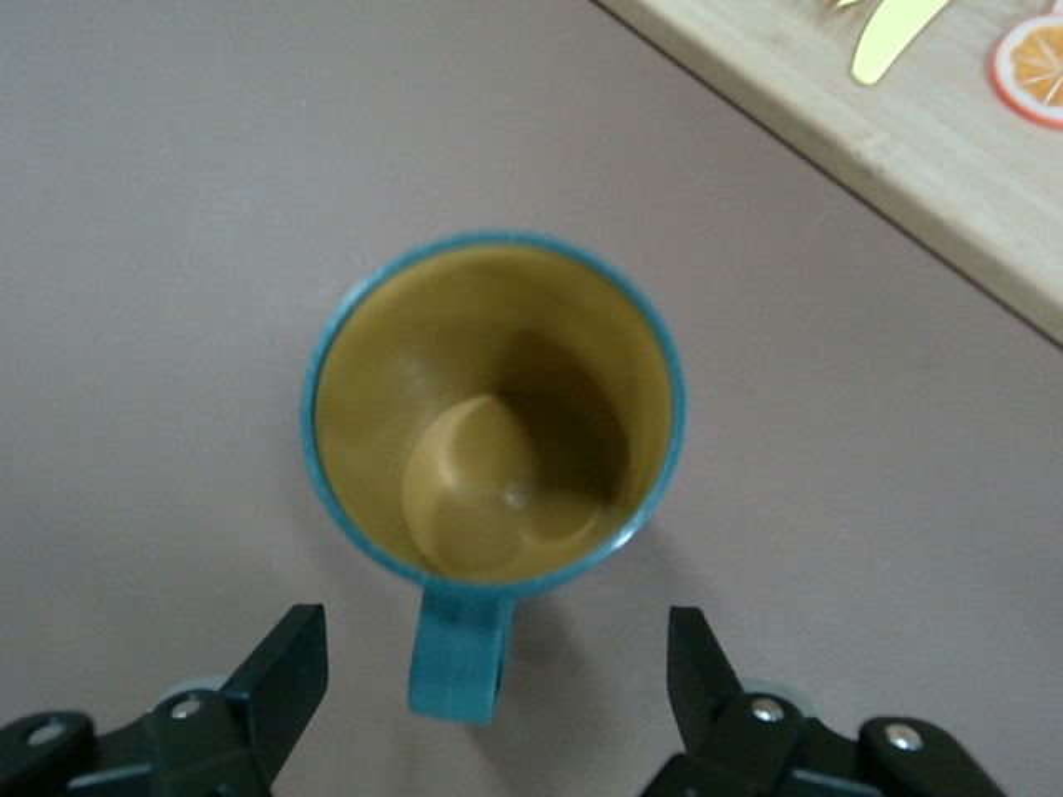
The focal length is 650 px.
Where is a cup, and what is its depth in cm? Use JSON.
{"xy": [495, 407], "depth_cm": 22.3}
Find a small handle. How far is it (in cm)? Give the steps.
Position in the image: (462, 631)
Endpoints: (414, 649), (504, 664)
Span in pixels = √((504 − 414)² + (664 − 649)²) = 91 px
Actual span ≈ 1.9 cm
Distance = focal length × actual span / span in pixels = 650 × 1.9 / 91 = 13.6 cm
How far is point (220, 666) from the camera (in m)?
0.206
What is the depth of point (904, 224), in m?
0.265
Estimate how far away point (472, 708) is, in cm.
13.1
